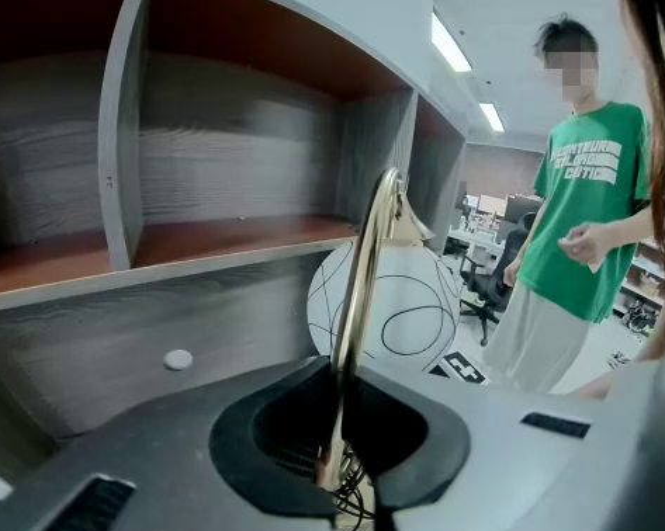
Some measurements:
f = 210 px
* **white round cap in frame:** yep
